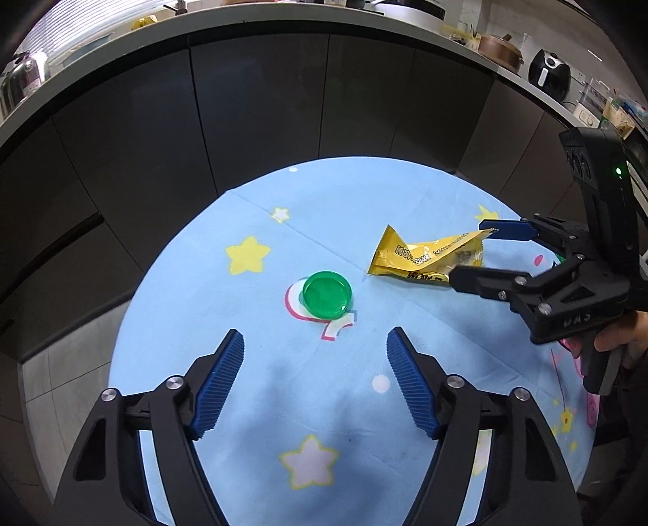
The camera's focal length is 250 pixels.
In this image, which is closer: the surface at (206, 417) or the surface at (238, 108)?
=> surface at (206, 417)
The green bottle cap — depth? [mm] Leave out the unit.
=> 187
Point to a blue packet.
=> not visible
